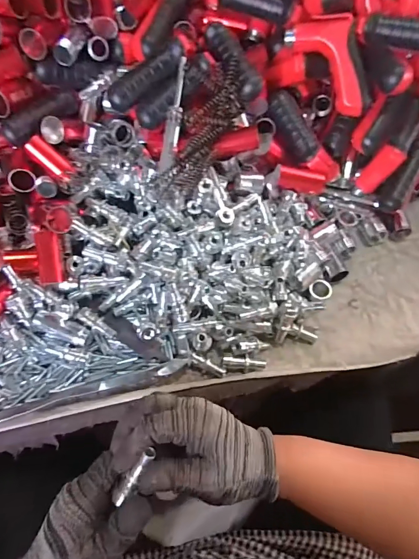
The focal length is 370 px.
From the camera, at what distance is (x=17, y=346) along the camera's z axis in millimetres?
434

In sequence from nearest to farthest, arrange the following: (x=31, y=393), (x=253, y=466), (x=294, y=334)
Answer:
(x=253, y=466) < (x=31, y=393) < (x=294, y=334)

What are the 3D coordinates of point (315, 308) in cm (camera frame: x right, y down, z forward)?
(12.6, 3.5, 44.8)

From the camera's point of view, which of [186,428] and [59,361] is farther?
[59,361]

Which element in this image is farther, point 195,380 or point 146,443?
point 195,380

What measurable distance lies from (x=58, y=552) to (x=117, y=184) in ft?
1.235

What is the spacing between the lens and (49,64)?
0.454 metres

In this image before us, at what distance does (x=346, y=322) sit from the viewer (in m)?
0.496

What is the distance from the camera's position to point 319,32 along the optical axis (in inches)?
19.35

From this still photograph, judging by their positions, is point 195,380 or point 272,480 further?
point 195,380

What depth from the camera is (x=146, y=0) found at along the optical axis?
1.580ft

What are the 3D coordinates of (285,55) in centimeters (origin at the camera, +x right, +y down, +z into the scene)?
(10.2, -30.0, 52.6)

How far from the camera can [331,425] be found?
32.29 inches

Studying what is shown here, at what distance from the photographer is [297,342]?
0.483m

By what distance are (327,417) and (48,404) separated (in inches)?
24.63

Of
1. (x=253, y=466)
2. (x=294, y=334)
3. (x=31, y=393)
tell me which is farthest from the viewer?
(x=294, y=334)

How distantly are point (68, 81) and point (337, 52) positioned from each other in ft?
1.109

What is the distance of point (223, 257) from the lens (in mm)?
479

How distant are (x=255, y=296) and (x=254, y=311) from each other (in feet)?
0.084

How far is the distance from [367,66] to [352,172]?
0.134 m

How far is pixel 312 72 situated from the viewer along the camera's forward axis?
0.521m

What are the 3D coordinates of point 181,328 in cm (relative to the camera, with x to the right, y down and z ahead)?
(-3.4, 5.9, 44.4)

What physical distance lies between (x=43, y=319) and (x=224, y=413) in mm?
271
